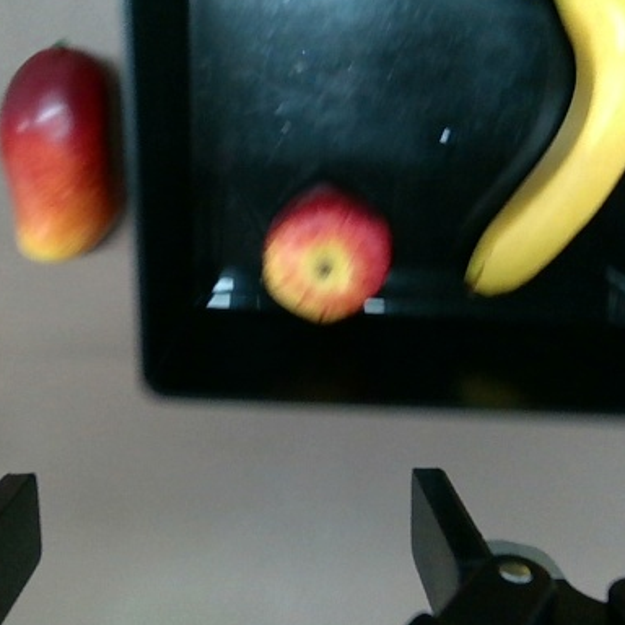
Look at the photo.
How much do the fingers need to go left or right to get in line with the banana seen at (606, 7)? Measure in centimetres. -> Maybe 17.8 centimetres right.
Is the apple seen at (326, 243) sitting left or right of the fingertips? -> My answer: right.
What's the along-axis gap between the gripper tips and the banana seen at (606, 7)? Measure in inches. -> 6.4 inches in the pointing direction.
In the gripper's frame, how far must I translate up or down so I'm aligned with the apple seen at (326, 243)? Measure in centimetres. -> You'd move 5.0 centimetres up.
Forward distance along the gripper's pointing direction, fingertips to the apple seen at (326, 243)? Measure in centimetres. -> Approximately 16.4 centimetres.
